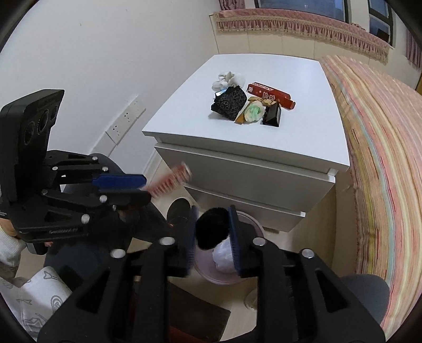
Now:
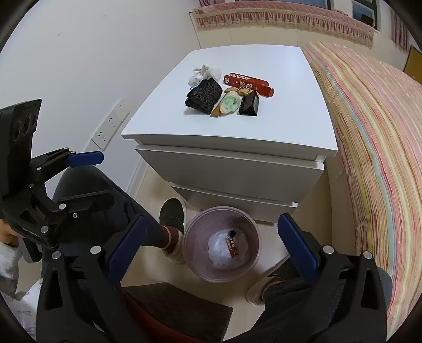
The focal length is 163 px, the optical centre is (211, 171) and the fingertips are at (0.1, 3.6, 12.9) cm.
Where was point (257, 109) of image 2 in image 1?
[279, 120]
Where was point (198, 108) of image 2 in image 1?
[223, 114]
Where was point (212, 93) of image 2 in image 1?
[237, 100]
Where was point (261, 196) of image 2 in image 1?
[271, 203]
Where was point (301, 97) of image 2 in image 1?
[319, 112]
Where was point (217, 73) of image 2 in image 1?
[241, 81]
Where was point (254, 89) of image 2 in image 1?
[277, 101]
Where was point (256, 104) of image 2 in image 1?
[278, 115]
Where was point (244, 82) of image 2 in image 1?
[268, 92]
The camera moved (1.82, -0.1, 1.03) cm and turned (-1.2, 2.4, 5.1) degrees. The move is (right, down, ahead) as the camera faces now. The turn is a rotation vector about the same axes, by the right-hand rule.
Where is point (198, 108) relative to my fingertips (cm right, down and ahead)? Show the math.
Same point in image 1: (223, 114)
Lens distortion: small
With the camera's turn undone = (223, 114) rotated by (1.2, -2.4, -5.1) degrees = (211, 110)
Shift in x = 211 - 198 = 13 px
Pixels from centre = 211 - 211 = 0 px
Depth = (focal length * move right - pixels from centre * move ahead) / shift = (163 * 1.82 - 0 * 1.03) / 13 = (296.66 - 0) / 13 = 296.66 / 13 = 22.8 cm
Right of the camera: about -1.9 cm
Down from the camera: about -9.2 cm
Offset = (right, down, depth) - fingertips = (-1.9, -9.2, 22.8) - (0.1, 3.6, 12.9) = (-2.0, -12.8, 9.9) cm
Between the fingers? no
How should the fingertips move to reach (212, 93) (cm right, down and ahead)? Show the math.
Same point in image 1: (237, 100)
Lens distortion: too large to triangulate
Depth: about 21.9 cm
Right of the camera: about 0.1 cm
Down from the camera: about -11.4 cm
Offset = (right, down, depth) - fingertips = (0.1, -11.4, 21.9) - (0.1, 3.6, 12.9) = (0.0, -15.0, 9.0) cm
Between the fingers? no
